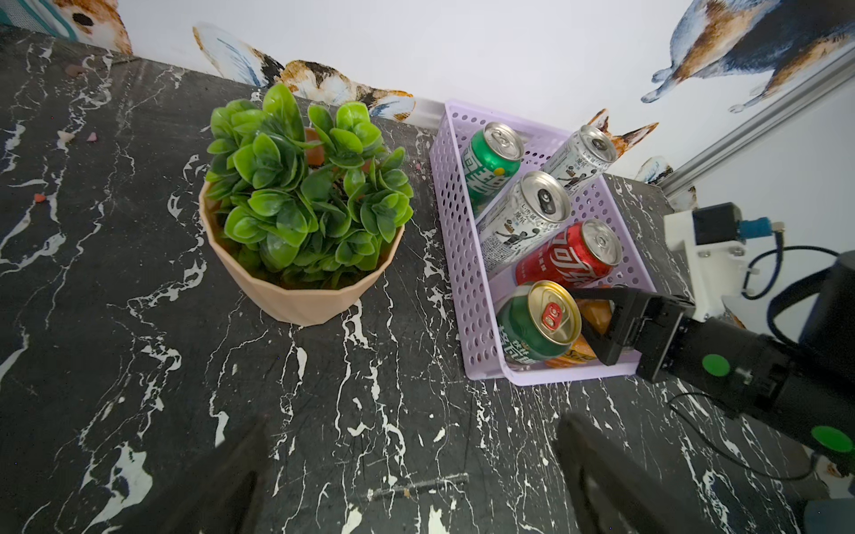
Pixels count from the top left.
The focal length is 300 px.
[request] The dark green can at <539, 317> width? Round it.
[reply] 7 centimeters
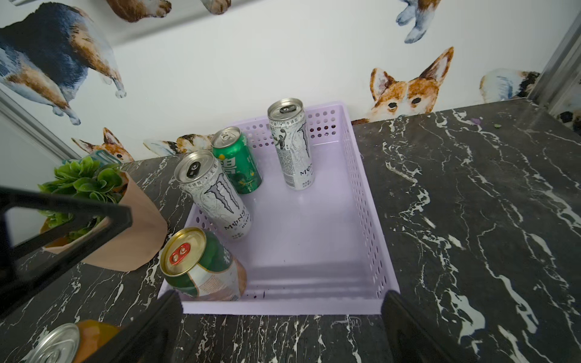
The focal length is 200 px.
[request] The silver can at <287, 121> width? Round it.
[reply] 5 centimeters
